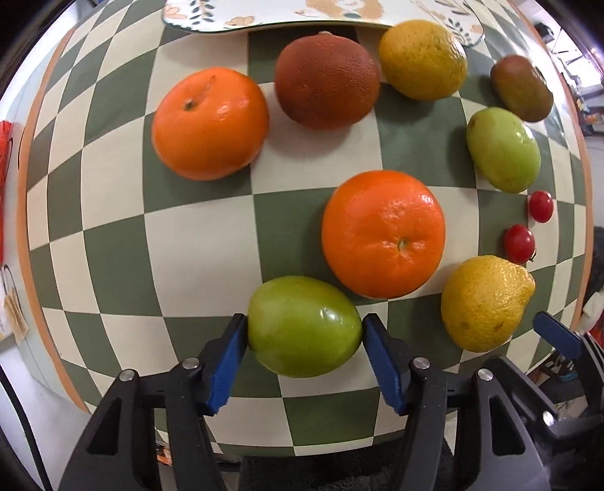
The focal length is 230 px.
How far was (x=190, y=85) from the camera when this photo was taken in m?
0.070

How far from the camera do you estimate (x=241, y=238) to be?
0.413 ft

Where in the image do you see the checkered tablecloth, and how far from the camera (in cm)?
[189, 242], 12.6 cm

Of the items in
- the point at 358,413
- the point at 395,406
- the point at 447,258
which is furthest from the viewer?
the point at 358,413

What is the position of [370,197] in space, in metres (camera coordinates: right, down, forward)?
(0.026, -0.023, 0.087)

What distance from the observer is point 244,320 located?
109 mm

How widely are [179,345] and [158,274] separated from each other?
5.3 cm

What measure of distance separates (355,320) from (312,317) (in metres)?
0.023

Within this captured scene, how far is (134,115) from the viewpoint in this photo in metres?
0.108

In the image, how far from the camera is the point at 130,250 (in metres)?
0.126

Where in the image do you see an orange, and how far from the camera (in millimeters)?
(383, 233), 86 millimeters

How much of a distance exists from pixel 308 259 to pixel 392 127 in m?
0.094

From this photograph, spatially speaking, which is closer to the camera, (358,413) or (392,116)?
(392,116)

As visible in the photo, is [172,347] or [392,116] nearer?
[392,116]

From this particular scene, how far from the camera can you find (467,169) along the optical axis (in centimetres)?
11.9

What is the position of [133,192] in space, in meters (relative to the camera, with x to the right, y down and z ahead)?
(-0.113, -0.043, 0.119)

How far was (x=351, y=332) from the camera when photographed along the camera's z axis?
10.0 cm

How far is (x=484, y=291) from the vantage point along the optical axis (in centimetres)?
9.3

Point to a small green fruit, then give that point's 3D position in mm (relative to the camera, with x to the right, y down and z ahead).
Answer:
(304, 327), at (0, 29, 93)
